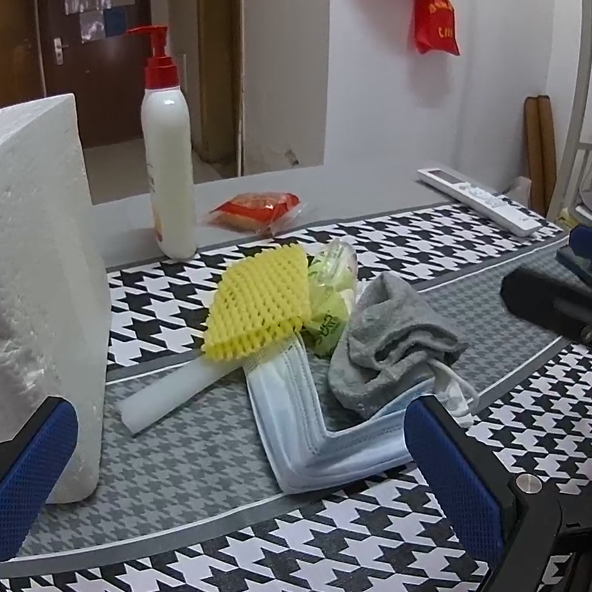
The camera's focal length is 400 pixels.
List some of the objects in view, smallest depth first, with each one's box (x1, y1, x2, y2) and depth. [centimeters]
- blue face mask: [245, 336, 478, 494]; 15.7 cm
- white plastic tube: [118, 355, 243, 435]; 20.5 cm
- gray sock: [328, 273, 468, 418]; 20.8 cm
- green plastic wrapper: [304, 238, 357, 357]; 25.8 cm
- white pump bottle: [129, 26, 197, 260]; 27.7 cm
- red snack package: [207, 193, 302, 235]; 37.3 cm
- white power strip: [418, 167, 541, 237]; 38.9 cm

